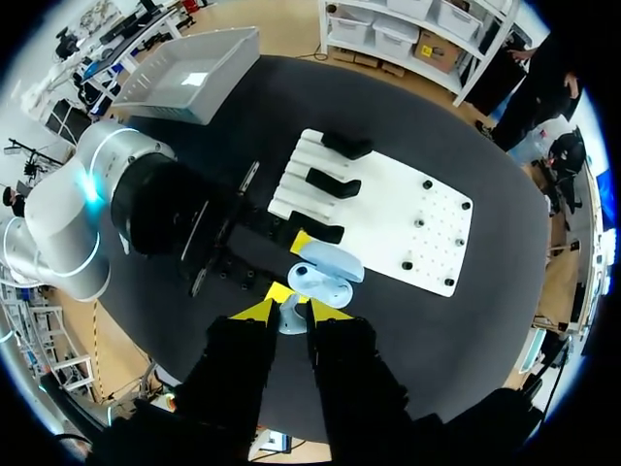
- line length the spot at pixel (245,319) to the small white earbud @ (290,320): 3 cm.
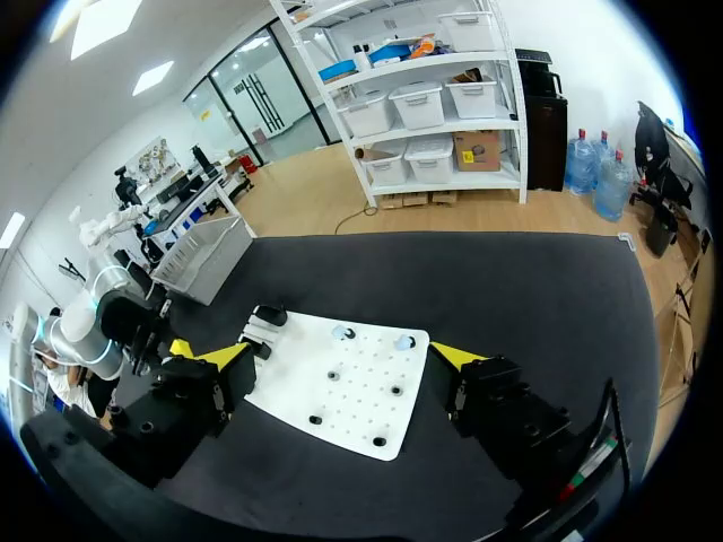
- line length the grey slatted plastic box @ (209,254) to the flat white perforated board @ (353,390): 42 cm.
